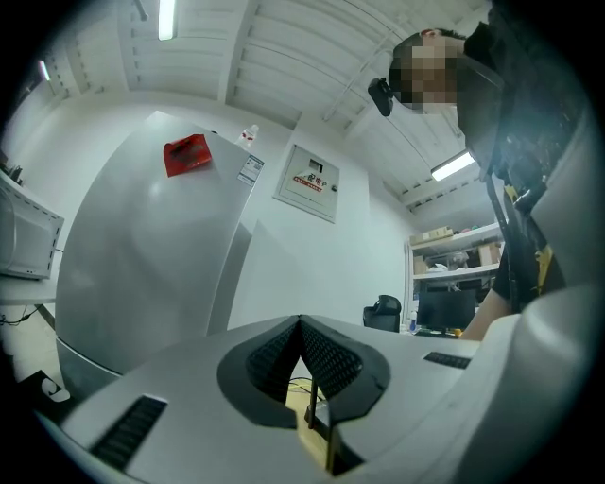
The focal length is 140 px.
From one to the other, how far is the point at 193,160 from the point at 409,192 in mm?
2841

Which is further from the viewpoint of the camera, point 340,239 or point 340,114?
point 340,114

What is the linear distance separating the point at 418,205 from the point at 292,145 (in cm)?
264.8

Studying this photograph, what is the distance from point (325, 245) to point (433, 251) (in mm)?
1922

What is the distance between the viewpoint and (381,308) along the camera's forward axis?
3.291 ft

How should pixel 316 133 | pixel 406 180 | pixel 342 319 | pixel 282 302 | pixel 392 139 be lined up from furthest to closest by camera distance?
pixel 406 180 → pixel 392 139 → pixel 316 133 → pixel 342 319 → pixel 282 302

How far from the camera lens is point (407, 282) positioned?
162.1cm

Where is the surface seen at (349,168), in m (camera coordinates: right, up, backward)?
(0.472, 0.719, -1.268)

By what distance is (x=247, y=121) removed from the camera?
1165 millimetres

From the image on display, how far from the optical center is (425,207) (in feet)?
6.954

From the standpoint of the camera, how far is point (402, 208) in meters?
2.087

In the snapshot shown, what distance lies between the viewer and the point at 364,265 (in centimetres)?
106.2

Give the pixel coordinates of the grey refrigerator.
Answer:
[143, 265]

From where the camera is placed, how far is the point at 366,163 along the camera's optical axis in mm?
1457

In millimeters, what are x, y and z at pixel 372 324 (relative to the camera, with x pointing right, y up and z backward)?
(557, -643, -947)

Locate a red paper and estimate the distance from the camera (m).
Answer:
[186,153], 0.333 m

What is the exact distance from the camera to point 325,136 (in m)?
1.252

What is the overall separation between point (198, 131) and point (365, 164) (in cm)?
162.6

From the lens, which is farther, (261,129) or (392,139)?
(392,139)
